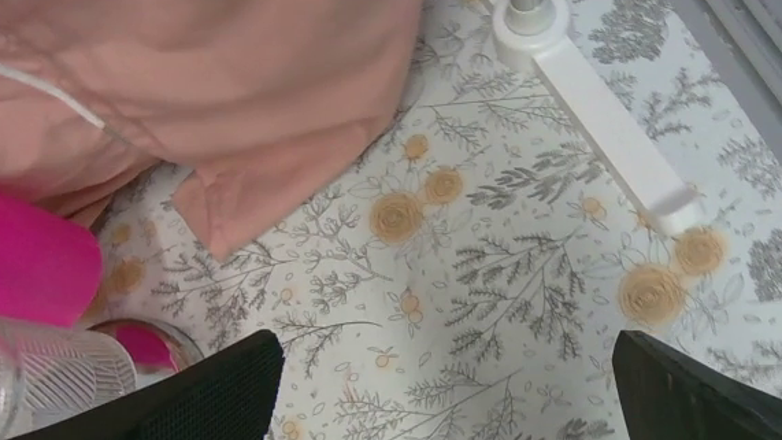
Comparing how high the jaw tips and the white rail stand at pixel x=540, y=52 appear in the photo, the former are lower.
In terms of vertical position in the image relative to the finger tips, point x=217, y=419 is further down.
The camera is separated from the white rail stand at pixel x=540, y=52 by 0.412 m.
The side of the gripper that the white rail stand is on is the right.
